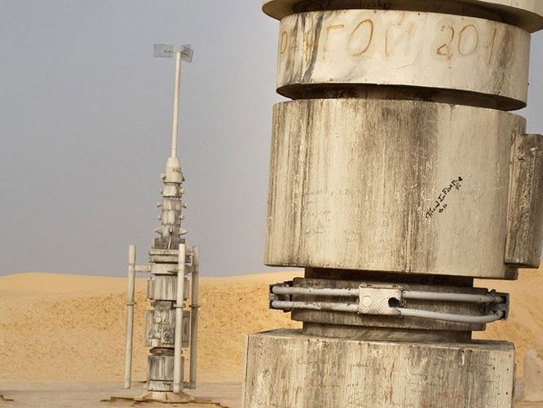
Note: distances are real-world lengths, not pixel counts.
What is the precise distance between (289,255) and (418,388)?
489mm

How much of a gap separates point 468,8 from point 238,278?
39224mm

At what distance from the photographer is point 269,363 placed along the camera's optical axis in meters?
3.01

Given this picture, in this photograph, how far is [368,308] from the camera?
2.98 m

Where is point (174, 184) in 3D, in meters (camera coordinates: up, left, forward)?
(0.27, 1.36, 16.53)

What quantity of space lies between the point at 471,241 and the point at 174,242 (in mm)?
13752

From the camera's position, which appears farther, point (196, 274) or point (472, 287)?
point (196, 274)

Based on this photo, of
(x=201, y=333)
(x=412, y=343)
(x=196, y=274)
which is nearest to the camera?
(x=412, y=343)

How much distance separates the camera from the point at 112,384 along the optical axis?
72.8 ft

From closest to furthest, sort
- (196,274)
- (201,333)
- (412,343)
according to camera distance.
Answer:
(412,343) < (196,274) < (201,333)

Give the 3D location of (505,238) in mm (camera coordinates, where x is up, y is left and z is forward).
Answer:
(-90, -616, 3095)

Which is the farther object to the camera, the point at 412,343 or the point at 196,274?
the point at 196,274

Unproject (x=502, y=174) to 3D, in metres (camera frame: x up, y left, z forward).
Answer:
(0.08, -0.60, 3.08)

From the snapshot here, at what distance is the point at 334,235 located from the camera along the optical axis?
3.00 metres

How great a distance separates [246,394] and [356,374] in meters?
0.31

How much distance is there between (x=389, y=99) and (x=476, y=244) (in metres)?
0.44

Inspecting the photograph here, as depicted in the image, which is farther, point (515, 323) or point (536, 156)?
point (515, 323)

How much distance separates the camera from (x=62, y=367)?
26.3 m

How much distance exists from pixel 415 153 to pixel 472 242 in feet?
0.92

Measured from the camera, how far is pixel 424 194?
2.98m

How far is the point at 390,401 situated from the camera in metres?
2.92

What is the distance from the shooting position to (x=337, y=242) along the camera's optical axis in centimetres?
300

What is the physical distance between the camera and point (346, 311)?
3.02 metres
